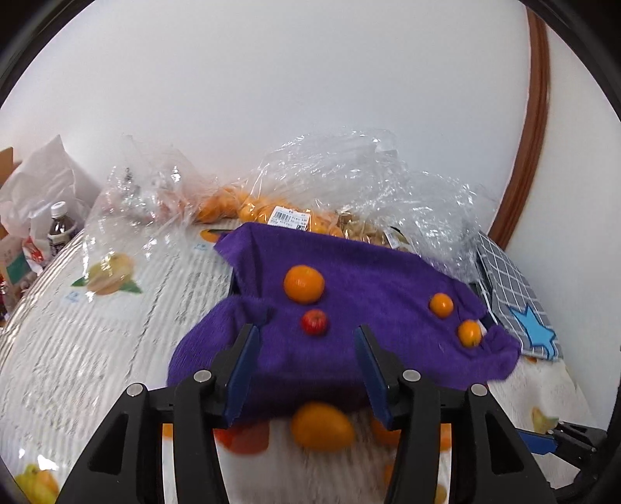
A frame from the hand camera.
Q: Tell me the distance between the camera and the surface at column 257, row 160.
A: The camera is 40.5 centimetres from the surface at column 257, row 160.
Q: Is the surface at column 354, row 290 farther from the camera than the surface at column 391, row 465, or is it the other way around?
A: The surface at column 354, row 290 is deeper.
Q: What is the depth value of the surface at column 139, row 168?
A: Maybe 23.8 centimetres.
